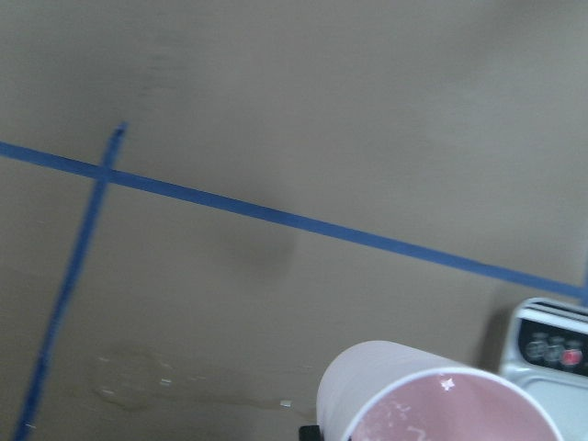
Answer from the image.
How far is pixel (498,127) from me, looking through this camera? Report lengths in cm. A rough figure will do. 36 cm
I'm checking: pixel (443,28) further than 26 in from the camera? no
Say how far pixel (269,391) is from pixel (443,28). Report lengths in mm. 329 mm
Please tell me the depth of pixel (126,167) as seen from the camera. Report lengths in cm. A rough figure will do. 32 cm
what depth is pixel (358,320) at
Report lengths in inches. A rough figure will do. 13 in
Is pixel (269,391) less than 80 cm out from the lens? yes
